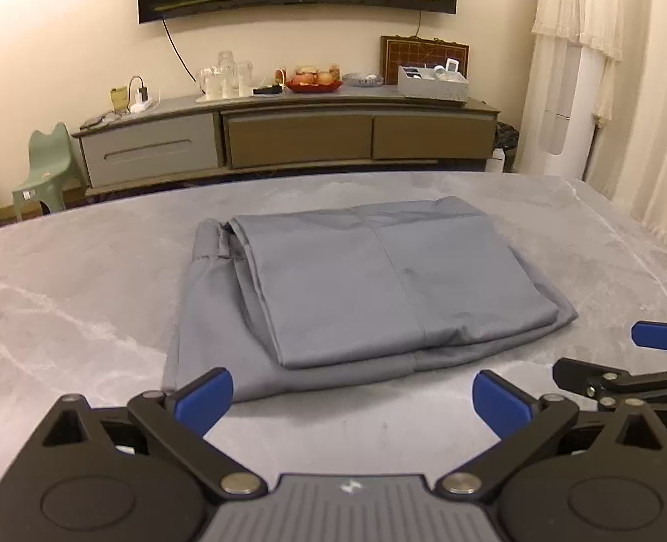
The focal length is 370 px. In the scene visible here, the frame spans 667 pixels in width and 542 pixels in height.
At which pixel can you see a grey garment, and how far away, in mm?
(375, 293), 287 mm

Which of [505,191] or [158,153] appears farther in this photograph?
[158,153]

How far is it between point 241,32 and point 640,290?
5.588 feet

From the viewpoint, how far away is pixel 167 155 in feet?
4.436

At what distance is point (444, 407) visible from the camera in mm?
243

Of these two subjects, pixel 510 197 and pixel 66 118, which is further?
pixel 66 118

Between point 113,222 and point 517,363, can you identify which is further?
point 113,222

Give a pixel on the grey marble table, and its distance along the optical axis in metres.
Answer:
(76, 298), 0.341 metres

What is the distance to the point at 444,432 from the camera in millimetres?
227

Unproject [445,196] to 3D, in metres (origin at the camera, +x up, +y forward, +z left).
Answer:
(0.109, 0.520, -0.160)

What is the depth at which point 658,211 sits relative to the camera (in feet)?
4.052

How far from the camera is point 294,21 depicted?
140.3 cm

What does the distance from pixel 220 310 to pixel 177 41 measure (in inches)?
64.38

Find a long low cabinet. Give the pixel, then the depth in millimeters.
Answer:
(290, 133), 1356 millimeters

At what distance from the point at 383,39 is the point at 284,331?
168.7 cm

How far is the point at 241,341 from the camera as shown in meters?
0.260

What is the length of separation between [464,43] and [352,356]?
1.862 m

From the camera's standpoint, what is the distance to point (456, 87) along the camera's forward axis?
1.324 m

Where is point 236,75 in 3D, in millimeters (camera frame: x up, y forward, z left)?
(777, 1314, 388)

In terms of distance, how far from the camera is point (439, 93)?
134.1cm
